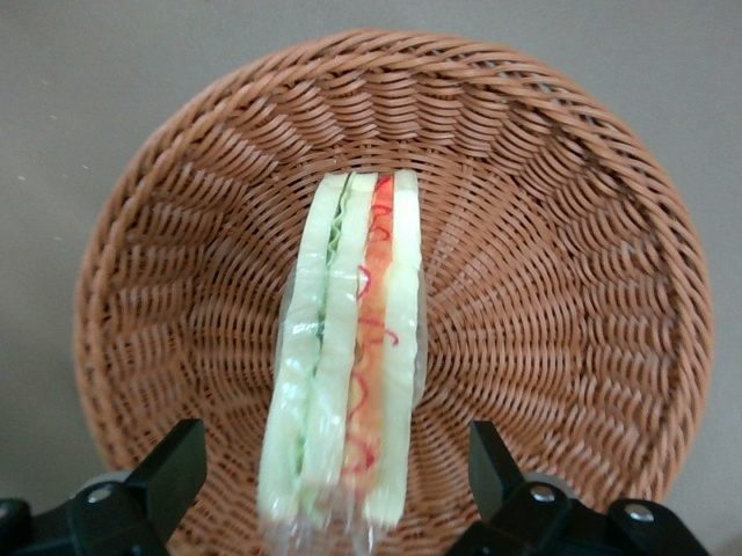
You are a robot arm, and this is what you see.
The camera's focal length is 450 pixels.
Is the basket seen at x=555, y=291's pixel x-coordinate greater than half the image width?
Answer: Yes
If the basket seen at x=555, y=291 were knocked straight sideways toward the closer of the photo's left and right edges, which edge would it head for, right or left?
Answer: Right
